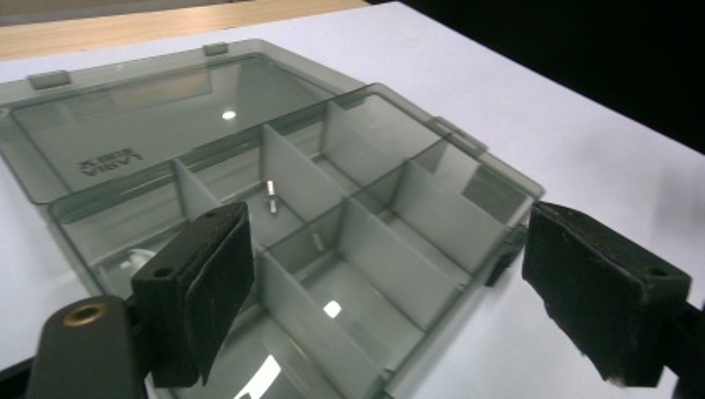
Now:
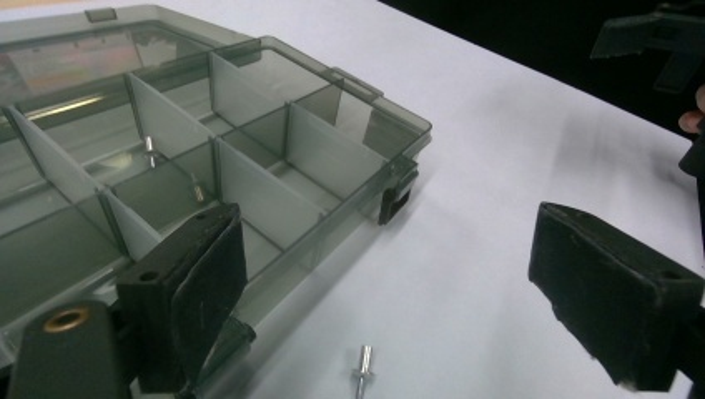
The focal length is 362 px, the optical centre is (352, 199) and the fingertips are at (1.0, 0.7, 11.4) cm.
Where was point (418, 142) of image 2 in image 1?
[528, 205]
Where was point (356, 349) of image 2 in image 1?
out of view
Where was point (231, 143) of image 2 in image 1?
[361, 203]
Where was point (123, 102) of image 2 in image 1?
[252, 147]
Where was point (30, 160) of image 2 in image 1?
[176, 199]
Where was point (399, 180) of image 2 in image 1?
[514, 247]
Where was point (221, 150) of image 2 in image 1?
[352, 208]
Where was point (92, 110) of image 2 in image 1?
[228, 156]
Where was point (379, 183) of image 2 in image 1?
[496, 250]
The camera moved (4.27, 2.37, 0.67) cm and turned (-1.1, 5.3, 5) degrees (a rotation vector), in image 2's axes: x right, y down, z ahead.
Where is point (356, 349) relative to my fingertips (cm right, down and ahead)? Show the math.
In image 1: out of view, so can't triangulate
Estimated depth ≈ 14.9 cm
Right of the camera = (x - centre x) · depth / focal length = (356 - 352) · 14.9 / 362 = 0.2 cm
Down from the camera = (y - centre y) · depth / focal length = (349 - 199) · 14.9 / 362 = 6.2 cm
Offset = (right, down, depth) - fingertips = (0.2, 6.2, 14.9) - (1.0, 0.7, 11.4) = (-0.8, 5.5, 3.5) cm
Between the fingers? no
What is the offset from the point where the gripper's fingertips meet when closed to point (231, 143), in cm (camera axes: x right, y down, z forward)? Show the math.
In image 1: (361, 203)
Lens distortion: small
Corrected for the turn = (361, 203) rotated by (1.1, -5.3, -5) degrees = (328, 197)
Shift in x = 328 - 231 = 97 px
Pixels from centre = 328 - 352 = -24 px
Depth = (focal length · move right - pixels from centre · move ahead) / shift = (362 · 4.27 - (-24) · 0.67) / 97 = (1545.74 - (-16.08)) / 97 = 1561.82 / 97 = 16.1 cm
Right of the camera = (x - centre x) · depth / focal length = (231 - 352) · 16.1 / 362 = -5.4 cm
Down from the camera = (y - centre y) · depth / focal length = (143 - 199) · 16.1 / 362 = -2.5 cm
Offset = (right, down, depth) - fingertips = (-5.4, -2.5, 16.1) - (1.0, 0.7, 11.4) = (-6.4, -3.2, 4.7) cm
Between the fingers? no
